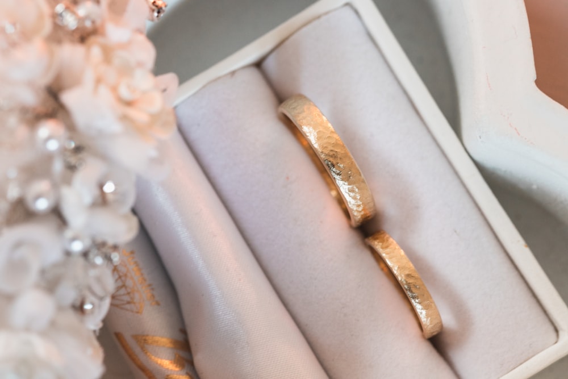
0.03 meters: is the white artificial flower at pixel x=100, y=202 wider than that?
Nope
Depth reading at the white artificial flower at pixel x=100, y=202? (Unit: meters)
0.10 meters
